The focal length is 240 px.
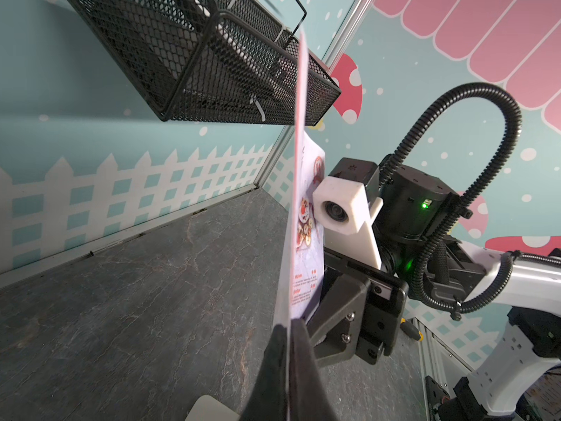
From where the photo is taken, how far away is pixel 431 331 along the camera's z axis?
0.81m

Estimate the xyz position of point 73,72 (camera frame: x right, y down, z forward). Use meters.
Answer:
(-0.233, -0.146, 0.266)

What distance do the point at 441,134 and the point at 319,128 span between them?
0.36 meters

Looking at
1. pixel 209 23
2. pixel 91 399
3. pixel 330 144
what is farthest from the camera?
pixel 330 144

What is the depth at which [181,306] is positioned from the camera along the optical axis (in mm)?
423

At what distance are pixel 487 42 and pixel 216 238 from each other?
0.82 m

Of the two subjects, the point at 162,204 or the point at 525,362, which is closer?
the point at 525,362

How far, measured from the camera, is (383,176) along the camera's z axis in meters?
0.18

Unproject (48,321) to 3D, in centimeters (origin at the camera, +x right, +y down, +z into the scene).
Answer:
(-30.2, 13.5, 31.7)

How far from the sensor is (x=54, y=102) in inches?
10.65

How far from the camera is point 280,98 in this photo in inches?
11.51

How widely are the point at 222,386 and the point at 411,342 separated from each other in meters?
0.61

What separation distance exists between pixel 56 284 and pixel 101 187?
14.4cm

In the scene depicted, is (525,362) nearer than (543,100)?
Yes

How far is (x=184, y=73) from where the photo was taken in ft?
0.52

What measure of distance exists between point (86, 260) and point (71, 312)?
3.32 inches

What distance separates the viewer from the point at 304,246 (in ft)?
0.53

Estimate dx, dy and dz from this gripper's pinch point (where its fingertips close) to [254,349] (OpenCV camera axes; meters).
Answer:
(-0.049, 0.191, 0.344)

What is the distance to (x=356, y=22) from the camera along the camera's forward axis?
26.19 inches

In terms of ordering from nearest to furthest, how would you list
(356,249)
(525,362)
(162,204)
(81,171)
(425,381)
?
(356,249) → (81,171) → (525,362) → (162,204) → (425,381)

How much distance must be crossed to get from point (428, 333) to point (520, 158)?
1.855 ft

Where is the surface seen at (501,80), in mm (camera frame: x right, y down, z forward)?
(562, -309, 576)

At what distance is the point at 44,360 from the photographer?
11.50 inches

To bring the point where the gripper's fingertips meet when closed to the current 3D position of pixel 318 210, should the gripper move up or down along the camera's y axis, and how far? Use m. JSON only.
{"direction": "up", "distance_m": 0.048}

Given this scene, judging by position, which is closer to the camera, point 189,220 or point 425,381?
point 189,220

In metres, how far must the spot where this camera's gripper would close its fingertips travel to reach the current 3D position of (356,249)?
0.12

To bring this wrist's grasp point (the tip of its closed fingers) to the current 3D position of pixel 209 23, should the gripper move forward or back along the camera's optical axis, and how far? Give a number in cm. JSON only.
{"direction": "forward", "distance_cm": 4.7}
